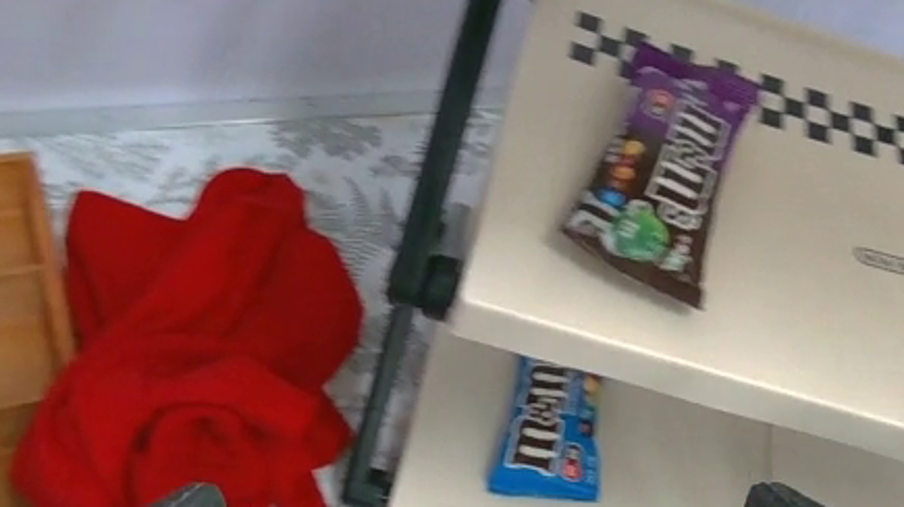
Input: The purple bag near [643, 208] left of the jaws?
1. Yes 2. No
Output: 2
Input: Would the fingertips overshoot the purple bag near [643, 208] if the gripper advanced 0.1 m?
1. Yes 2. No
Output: 2
